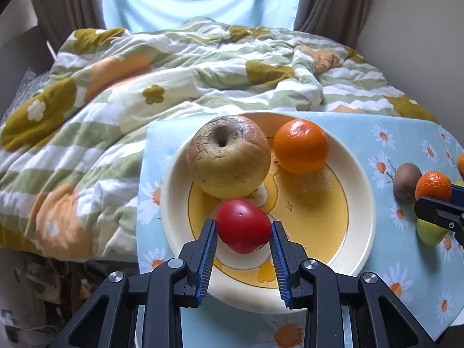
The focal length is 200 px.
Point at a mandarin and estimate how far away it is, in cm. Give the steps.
Position in the image: (300, 142)
Edge pixels: (289, 121), (312, 172)
Span in pixels = √((312 − 289)² + (172 − 121)²) = 56 px
True span ≈ 5.5 cm
Distance = focal length × true span / span in pixels = 200 × 5.5 / 56 = 19.6 cm
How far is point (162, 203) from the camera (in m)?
0.151
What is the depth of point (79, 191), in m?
0.373
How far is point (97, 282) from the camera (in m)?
0.466
